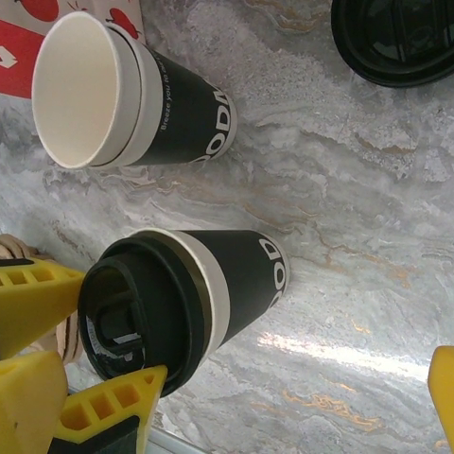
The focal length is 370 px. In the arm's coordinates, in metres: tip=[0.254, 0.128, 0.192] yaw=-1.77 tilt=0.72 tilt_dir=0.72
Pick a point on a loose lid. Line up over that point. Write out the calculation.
Loose lid: at (418, 39)
Going straight down, the gripper lands at: (404, 271)
Error right in the image ≈ 0.014 m
Error up in the image ≈ 0.138 m
Image right, in the arm's axes = (cos(yaw), sin(yaw)) = (cos(-1.77), sin(-1.77)) = (-0.198, -0.980)
Image up, in the arm's axes = (-sin(yaw), cos(yaw)) = (0.980, -0.198)
Move = error right × image right + error up × image up = 0.014 × (-0.198, -0.980) + 0.138 × (0.980, -0.198) = (0.132, -0.041) m
Target = tip + move = (0.254, 0.128) + (0.132, -0.041) = (0.386, 0.087) m
Length of the move = √(0.132² + (-0.041)²) = 0.138 m
Lined up already (within 0.02 m)? 0.138 ≥ 0.02, so no
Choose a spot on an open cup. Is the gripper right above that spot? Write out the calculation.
Open cup: at (121, 95)
Going straight down, the gripper lands at: (404, 271)
Error right in the image ≈ -0.111 m
Error up in the image ≈ 0.103 m
Image right, in the arm's axes = (cos(yaw), sin(yaw)) = (cos(-1.77), sin(-1.77)) = (-0.198, -0.980)
Image up, in the arm's axes = (-sin(yaw), cos(yaw)) = (0.980, -0.198)
Move = error right × image right + error up × image up = -0.111 × (-0.198, -0.980) + 0.103 × (0.980, -0.198) = (0.123, 0.088) m
Target = tip + move = (0.254, 0.128) + (0.123, 0.088) = (0.377, 0.216) m
Length of the move = √(0.123² + 0.088²) = 0.151 m
Lined up (within 0.02 m)? 0.151 ≥ 0.02, so no
